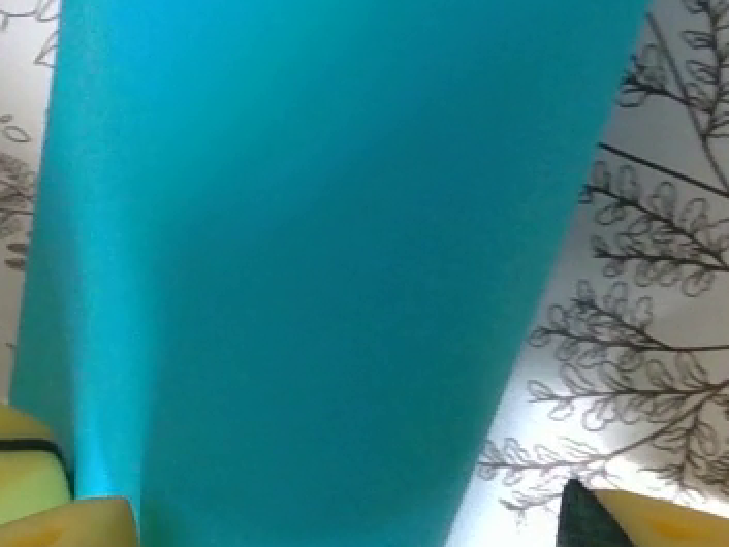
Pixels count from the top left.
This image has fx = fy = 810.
closer to camera (the point at (219, 261) vs the point at (34, 114)): point at (219, 261)
the point at (347, 263) depth (from camera) (mm): 97
distance from camera to the point at (599, 118) (mm): 96
distance camera to the point at (606, 60) (mm): 91
camera range to the point at (261, 211) (mm): 97
estimated depth of the point at (395, 9) (mm): 85
